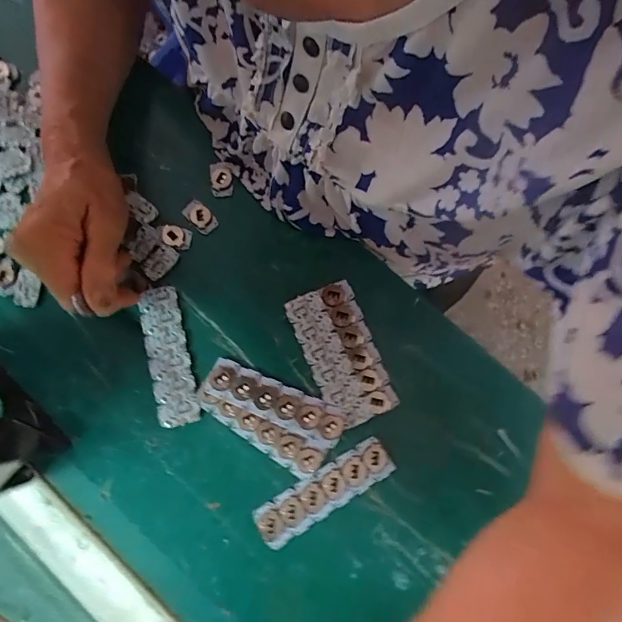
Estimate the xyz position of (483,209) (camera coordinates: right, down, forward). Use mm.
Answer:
(92, -54, 237)

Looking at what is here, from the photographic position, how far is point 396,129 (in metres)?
0.267

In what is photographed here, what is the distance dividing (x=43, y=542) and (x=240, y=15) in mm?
386

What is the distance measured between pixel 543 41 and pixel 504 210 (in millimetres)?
75

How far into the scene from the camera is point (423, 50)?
0.215m

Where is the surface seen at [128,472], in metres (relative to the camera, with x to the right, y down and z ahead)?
(-0.137, 0.121, 0.332)

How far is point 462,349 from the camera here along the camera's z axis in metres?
0.355

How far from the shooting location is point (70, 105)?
0.326 metres

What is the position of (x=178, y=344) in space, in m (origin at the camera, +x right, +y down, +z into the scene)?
(-0.104, 0.026, 0.347)

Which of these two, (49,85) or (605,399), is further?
(49,85)

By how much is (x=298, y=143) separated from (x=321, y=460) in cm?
23.0

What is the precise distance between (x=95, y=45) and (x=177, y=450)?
32.4 centimetres

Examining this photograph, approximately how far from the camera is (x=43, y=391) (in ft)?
1.114

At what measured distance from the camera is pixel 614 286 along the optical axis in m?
0.182

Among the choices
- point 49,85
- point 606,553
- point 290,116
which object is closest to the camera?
point 606,553

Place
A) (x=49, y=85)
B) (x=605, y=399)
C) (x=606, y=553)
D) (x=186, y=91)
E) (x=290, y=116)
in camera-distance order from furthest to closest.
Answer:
1. (x=186, y=91)
2. (x=49, y=85)
3. (x=290, y=116)
4. (x=606, y=553)
5. (x=605, y=399)

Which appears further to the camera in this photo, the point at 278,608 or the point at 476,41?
the point at 278,608

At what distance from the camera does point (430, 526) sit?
329 mm

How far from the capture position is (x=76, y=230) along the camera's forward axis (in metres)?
0.293

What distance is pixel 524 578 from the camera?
23.7 cm

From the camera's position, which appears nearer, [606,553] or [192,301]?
[606,553]

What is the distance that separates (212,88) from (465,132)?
19.2 centimetres

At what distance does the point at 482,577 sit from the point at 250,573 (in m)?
0.163
